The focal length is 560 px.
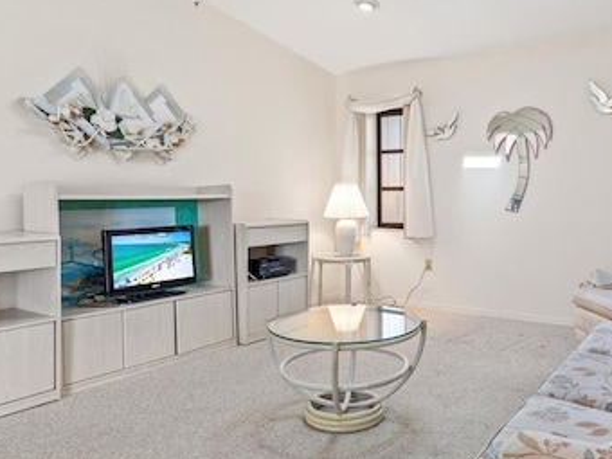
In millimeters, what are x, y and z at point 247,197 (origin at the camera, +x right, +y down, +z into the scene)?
(-486, -293, 5102)

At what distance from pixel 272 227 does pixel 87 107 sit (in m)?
1.57

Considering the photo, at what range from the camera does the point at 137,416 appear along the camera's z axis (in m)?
3.12

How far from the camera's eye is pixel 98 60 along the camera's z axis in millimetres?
4085

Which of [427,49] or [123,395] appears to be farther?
[427,49]

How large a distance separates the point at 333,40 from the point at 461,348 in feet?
9.59

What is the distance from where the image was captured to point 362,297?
225 inches

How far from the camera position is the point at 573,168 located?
4329 mm

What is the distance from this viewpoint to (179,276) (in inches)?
166

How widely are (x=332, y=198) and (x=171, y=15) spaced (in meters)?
2.08

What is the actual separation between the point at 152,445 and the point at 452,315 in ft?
9.80

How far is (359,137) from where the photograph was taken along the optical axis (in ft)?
18.9

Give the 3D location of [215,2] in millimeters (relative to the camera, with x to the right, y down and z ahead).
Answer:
(-714, -1845, 4664)

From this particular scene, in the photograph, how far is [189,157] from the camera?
4.65m

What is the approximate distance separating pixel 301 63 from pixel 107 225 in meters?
2.44

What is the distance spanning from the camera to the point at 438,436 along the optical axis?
2.61 meters

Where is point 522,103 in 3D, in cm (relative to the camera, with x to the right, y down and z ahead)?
(186, -108, 457)

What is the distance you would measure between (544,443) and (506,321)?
367 centimetres

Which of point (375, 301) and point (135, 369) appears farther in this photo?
point (375, 301)

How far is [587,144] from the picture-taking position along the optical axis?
424cm

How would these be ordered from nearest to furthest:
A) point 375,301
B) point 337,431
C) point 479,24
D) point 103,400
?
point 337,431 < point 103,400 < point 479,24 < point 375,301

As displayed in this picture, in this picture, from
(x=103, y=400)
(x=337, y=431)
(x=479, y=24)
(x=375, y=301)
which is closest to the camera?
(x=337, y=431)

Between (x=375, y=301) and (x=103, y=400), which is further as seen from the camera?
(x=375, y=301)
